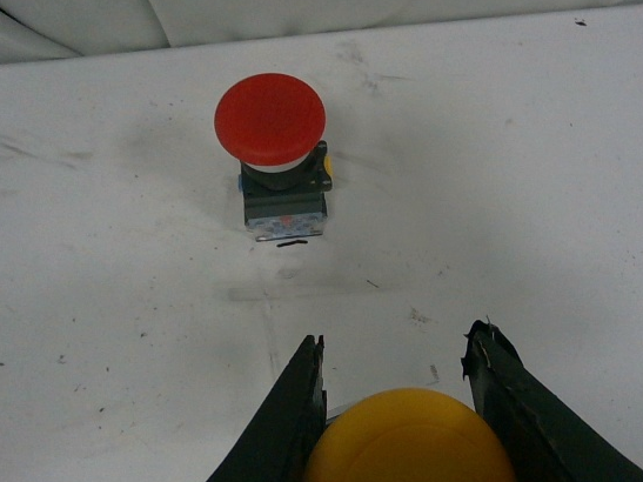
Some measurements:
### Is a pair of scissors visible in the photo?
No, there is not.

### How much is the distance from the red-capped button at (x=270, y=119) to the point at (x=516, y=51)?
18.8 cm

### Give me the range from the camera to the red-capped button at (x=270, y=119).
16.4 cm

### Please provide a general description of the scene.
A push button with a broad red cap and a dark base lies on a white surface marked with scuffs and small specks. At the lower edge, two dark gripper fingers appear on either side of a rounded, orange-yellow object. A pale, seamed material is visible along the top edge of the view.

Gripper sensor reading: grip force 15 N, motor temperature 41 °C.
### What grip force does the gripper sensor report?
15 N.

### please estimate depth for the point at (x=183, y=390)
19.8 cm

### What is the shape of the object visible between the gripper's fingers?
Rounded, like a dome.

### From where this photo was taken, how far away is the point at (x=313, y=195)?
19.3 cm

